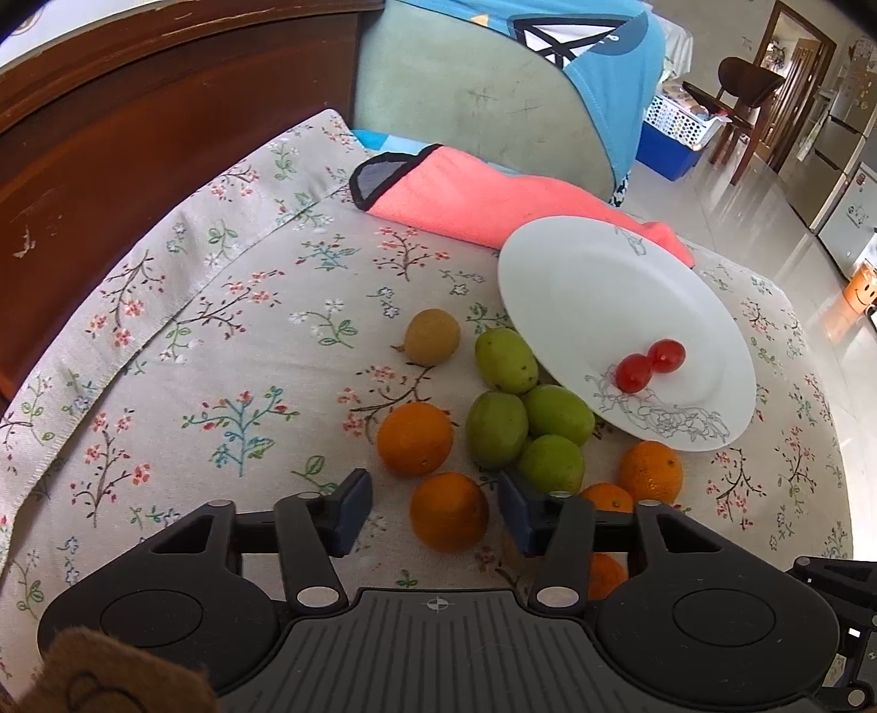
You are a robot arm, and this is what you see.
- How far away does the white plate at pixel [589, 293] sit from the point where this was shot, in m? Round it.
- That's 0.26 metres.
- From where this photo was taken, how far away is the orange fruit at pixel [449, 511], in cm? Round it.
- Roughly 14 centimetres.
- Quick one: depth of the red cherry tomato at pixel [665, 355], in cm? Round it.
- It's roughly 22 centimetres from the lens.
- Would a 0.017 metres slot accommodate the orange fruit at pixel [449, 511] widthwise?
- No.
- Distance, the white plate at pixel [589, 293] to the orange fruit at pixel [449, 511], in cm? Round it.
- Roughly 19 centimetres in a straight line.
